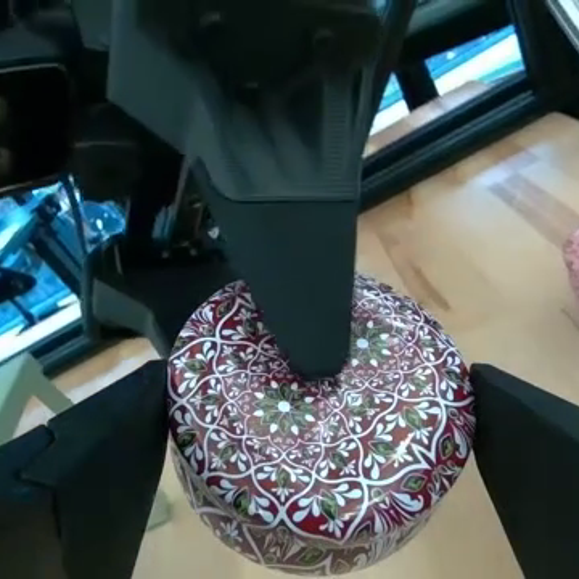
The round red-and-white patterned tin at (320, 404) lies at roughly 9.5 cm from the camera.
